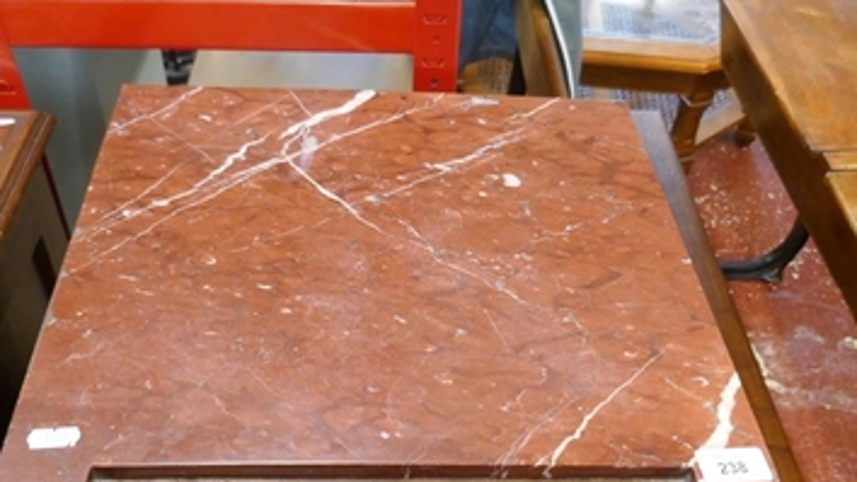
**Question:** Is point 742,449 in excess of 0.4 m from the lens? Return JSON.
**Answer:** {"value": true}

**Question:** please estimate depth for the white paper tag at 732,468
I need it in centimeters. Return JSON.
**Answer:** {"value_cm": 60.5}

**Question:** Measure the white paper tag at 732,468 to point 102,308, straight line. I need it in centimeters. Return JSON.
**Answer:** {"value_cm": 35.7}

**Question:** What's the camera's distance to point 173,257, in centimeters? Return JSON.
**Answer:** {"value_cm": 68.0}

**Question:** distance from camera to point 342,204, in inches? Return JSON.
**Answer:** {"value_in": 28.4}

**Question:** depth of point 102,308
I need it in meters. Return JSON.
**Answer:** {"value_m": 0.651}

